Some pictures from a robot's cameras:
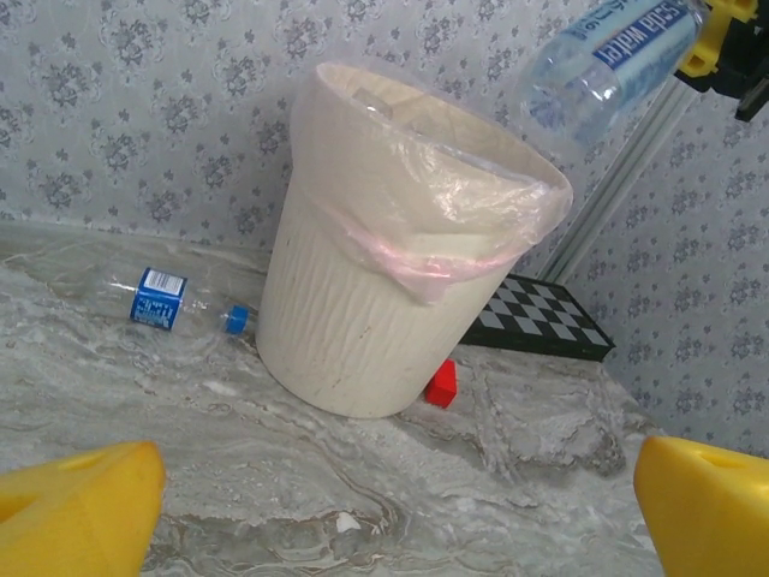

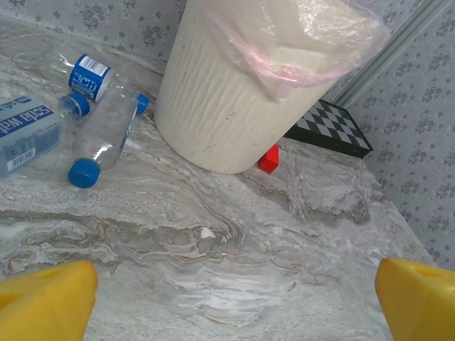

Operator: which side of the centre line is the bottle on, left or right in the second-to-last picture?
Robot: Right.
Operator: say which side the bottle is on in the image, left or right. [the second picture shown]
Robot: Left.
